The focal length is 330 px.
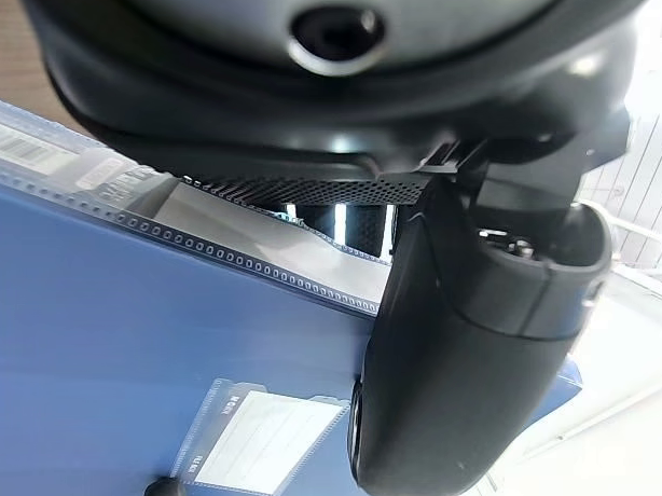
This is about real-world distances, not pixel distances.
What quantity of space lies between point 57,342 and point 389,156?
0.359ft

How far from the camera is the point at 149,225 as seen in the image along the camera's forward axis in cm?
8.5

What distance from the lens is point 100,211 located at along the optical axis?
8.3 cm

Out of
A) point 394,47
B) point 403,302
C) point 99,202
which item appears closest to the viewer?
point 394,47

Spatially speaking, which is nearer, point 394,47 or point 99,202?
point 394,47

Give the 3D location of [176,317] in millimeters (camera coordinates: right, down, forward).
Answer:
(-43, 20, 94)

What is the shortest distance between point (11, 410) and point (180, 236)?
0.327 ft

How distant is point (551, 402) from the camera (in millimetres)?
121

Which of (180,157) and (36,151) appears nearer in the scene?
(180,157)

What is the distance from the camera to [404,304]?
0.07 metres

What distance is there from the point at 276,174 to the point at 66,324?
0.08m

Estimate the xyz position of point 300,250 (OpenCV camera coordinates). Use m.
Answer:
(-0.009, 0.001, 0.102)

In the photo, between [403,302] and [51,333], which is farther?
[51,333]

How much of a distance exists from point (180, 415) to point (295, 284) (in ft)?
0.24

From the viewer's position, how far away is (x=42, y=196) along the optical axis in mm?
76

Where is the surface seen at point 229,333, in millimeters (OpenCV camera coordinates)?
(-30, 25, 97)

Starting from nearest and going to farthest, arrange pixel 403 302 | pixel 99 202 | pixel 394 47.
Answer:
pixel 394 47
pixel 403 302
pixel 99 202

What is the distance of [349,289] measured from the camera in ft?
0.32

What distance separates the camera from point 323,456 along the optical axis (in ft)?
0.44

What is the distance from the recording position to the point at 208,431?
0.400ft

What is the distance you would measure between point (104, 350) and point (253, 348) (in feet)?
0.15

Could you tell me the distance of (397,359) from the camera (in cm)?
6.7

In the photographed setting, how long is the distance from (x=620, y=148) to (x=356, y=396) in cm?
9.1
